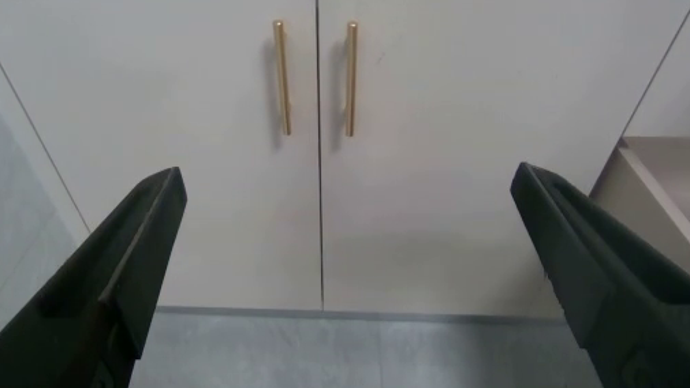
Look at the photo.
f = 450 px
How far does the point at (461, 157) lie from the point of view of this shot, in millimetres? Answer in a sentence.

The image puts the point at (461, 157) at a depth of 570 mm.

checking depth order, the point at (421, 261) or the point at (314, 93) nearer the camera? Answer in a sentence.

Between the point at (421, 261) and the point at (314, 93), the one more in the foreground is the point at (314, 93).

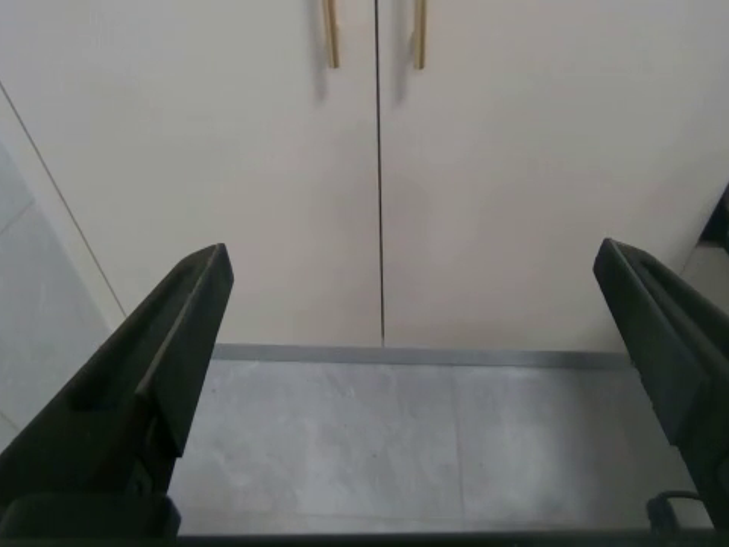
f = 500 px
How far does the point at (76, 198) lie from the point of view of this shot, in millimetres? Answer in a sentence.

The image puts the point at (76, 198) at a depth of 569 mm.

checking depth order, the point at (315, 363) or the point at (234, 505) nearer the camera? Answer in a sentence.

Between the point at (315, 363) and the point at (234, 505), the one more in the foreground is the point at (234, 505).

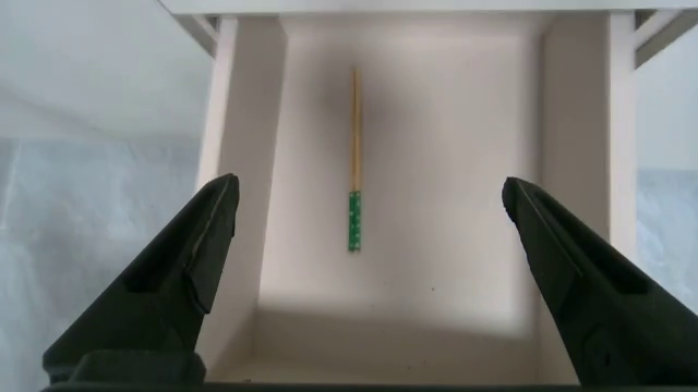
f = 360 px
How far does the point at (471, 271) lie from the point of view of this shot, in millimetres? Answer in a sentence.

The image puts the point at (471, 271) at a depth of 387 mm.

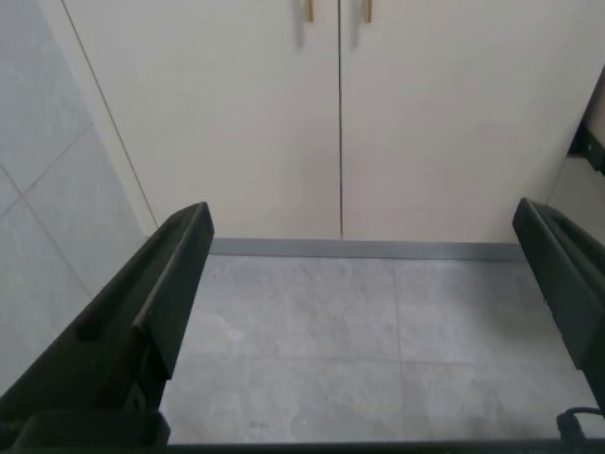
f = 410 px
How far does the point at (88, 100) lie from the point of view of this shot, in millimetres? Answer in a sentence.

The image puts the point at (88, 100) at a depth of 658 mm.

